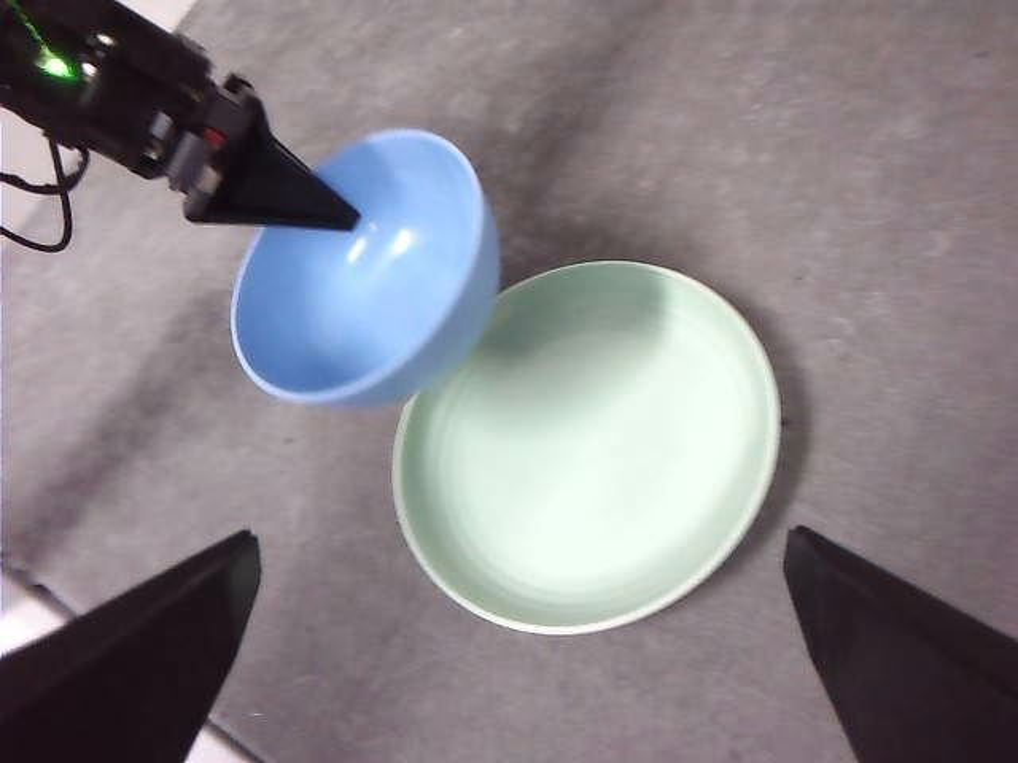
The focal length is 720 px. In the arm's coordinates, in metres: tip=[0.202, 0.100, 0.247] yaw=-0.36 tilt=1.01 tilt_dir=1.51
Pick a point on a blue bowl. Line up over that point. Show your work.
Blue bowl: at (347, 318)
Where the gripper would land: (744, 724)
Error right in the picture ≈ -0.170 m
Error up in the picture ≈ 0.199 m
Picture right, in the arm's axes = (cos(yaw), sin(yaw)) = (cos(-0.36), sin(-0.36)) = (0.936, -0.352)
Picture up, in the arm's axes = (-sin(yaw), cos(yaw)) = (0.352, 0.936)
Move = error right × picture right + error up × picture up = -0.170 × (0.936, -0.352) + 0.199 × (0.352, 0.936) = (-0.089, 0.246) m
Target = tip + move = (0.202, 0.100) + (-0.089, 0.246) = (0.113, 0.346) m
Length of the move = √((-0.089)² + 0.246²) = 0.262 m
Lined up before the move (within 0.02 m)? 0.262 ≥ 0.02, so no
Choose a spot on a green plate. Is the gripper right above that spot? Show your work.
Green plate: at (584, 469)
Where the gripper would land: (744, 724)
Error right in the picture ≈ -0.061 m
Error up in the picture ≈ 0.120 m
Picture right, in the arm's axes = (cos(yaw), sin(yaw)) = (cos(-0.36), sin(-0.36)) = (0.936, -0.352)
Picture up, in the arm's axes = (-sin(yaw), cos(yaw)) = (0.352, 0.936)
Move = error right × picture right + error up × picture up = -0.061 × (0.936, -0.352) + 0.120 × (0.352, 0.936) = (-0.015, 0.134) m
Target = tip + move = (0.202, 0.100) + (-0.015, 0.134) = (0.187, 0.234) m
Length of the move = √((-0.015)² + 0.134²) = 0.135 m
Lined up (within 0.02 m)? 0.135 ≥ 0.02, so no
